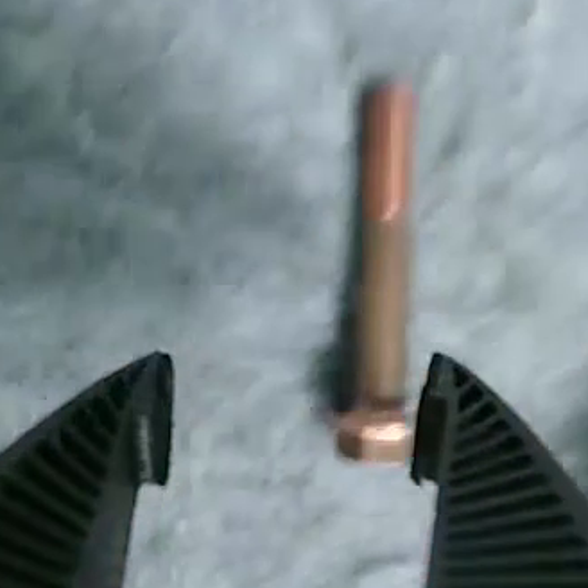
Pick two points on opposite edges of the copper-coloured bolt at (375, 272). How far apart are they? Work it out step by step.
Actual span ≈ 7.2 cm
Edge pixels: (373, 461), (377, 88)
Span in pixels = sqrt((377 - 373)^2 + (461 - 88)^2) = 373 px
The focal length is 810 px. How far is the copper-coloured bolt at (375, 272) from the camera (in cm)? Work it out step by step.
Distance from the camera = focal length * actual span / span in pixels = 810 * 7.2 / 373 = 15.6 cm
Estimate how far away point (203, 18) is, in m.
0.163
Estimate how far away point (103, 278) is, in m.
0.156
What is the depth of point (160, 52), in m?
0.162
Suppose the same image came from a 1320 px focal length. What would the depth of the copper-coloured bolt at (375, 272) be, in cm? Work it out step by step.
Distance from the camera = focal length * actual span / span in pixels = 1320 * 7.2 / 373 = 25.5 cm
